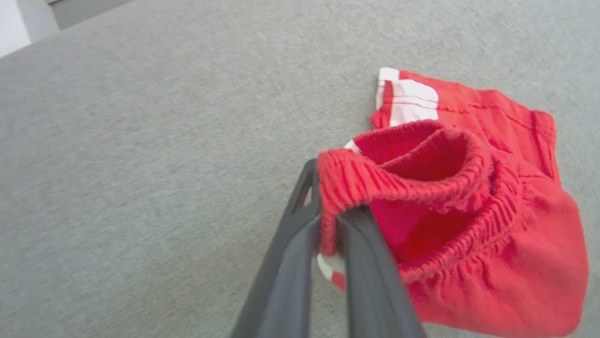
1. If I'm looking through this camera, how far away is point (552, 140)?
It's 22.6 centimeters away.
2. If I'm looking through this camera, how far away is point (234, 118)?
It's 21.8 centimeters away.
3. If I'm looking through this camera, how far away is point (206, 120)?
It's 21.7 centimeters away.
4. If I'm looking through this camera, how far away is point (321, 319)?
It's 19.1 centimeters away.
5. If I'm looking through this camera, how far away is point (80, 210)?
It's 19.6 centimeters away.
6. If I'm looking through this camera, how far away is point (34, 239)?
It's 19.0 centimeters away.
